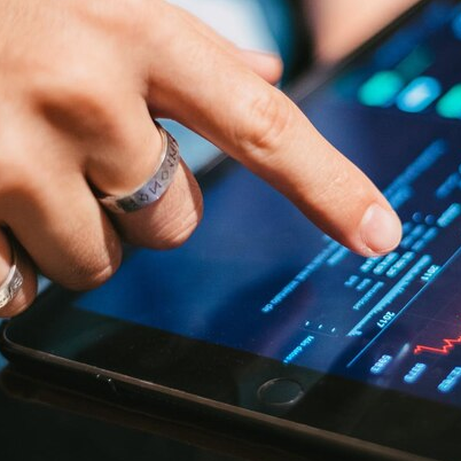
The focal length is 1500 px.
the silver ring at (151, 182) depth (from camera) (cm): 35.9
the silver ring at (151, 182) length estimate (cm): 2.1
